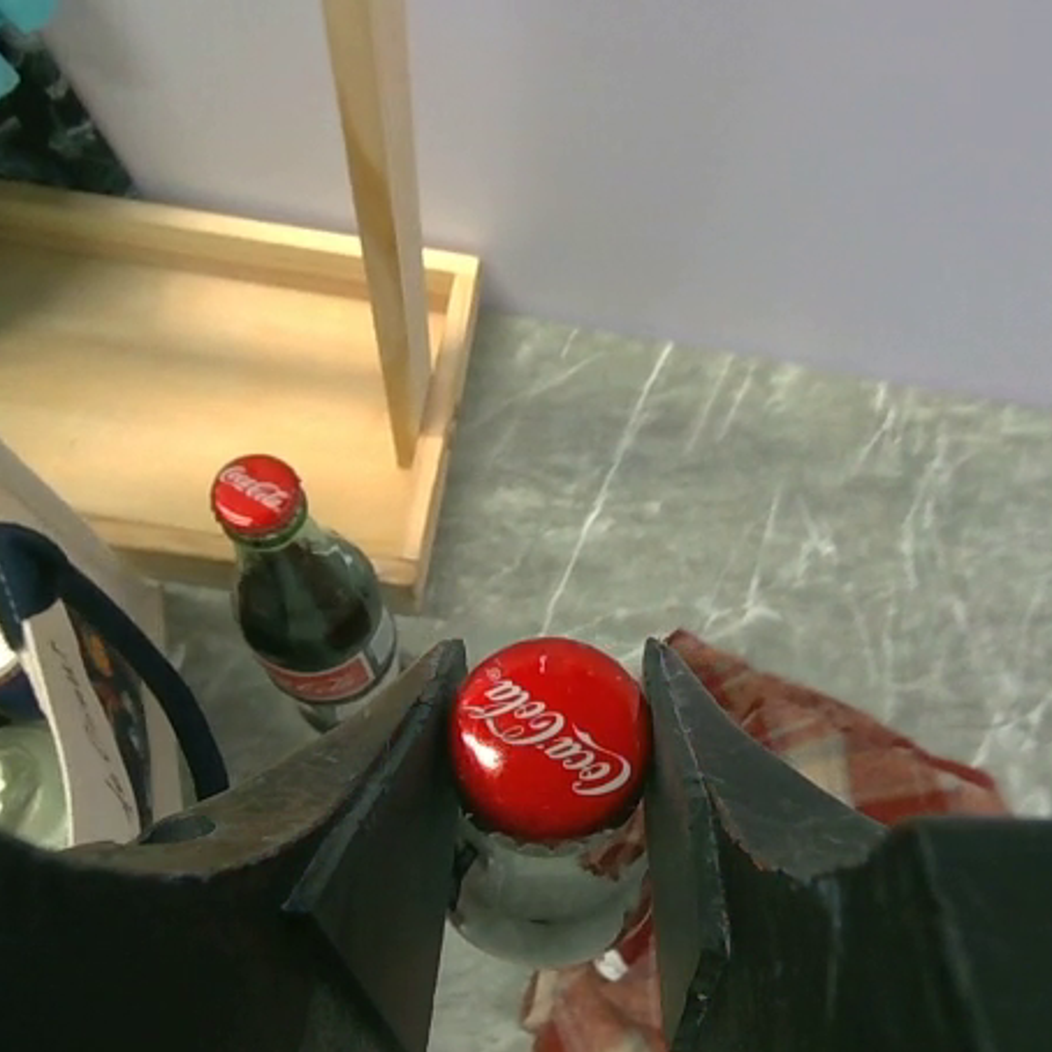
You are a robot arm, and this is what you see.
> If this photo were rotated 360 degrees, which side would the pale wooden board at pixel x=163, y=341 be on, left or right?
left
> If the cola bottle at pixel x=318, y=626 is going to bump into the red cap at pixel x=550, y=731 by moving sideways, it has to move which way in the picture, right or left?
right
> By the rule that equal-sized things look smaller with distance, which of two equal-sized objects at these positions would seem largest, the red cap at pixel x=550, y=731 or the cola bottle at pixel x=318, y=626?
the red cap
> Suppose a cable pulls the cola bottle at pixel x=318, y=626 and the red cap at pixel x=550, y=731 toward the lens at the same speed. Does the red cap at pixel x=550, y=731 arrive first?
yes
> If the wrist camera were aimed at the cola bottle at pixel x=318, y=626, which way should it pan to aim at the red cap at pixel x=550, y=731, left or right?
right
